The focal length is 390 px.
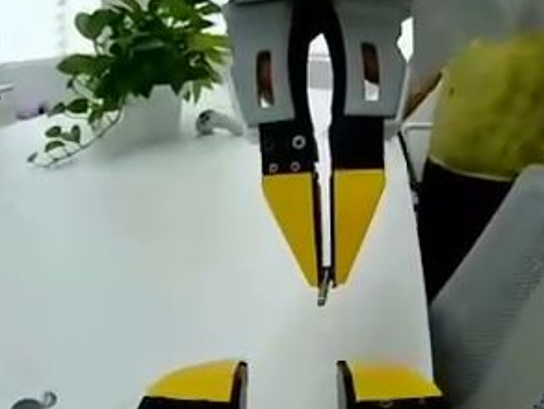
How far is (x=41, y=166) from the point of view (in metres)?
0.68

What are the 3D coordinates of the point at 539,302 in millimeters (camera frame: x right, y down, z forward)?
(185, 70, 222)

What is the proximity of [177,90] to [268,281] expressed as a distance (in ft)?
1.83

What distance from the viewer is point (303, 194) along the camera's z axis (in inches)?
6.10

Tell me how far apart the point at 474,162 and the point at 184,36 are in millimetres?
648

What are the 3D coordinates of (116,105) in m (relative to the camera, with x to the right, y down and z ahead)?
(-0.327, -0.204, 0.755)

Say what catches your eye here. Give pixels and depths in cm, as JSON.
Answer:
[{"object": "potted plant", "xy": [138, 52], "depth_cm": 72.5}]

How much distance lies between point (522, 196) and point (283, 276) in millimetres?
233

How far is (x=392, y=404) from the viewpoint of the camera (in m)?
0.08

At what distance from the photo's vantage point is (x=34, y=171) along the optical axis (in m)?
0.65

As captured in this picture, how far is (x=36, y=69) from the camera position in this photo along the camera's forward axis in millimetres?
2981

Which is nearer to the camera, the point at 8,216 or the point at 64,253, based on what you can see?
the point at 64,253

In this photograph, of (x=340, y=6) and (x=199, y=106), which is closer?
(x=340, y=6)

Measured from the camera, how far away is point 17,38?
2984mm

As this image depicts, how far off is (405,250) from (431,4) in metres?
0.28

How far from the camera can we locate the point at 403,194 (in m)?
0.59

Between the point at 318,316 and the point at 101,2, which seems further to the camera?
the point at 101,2

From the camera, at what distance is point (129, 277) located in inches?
14.39
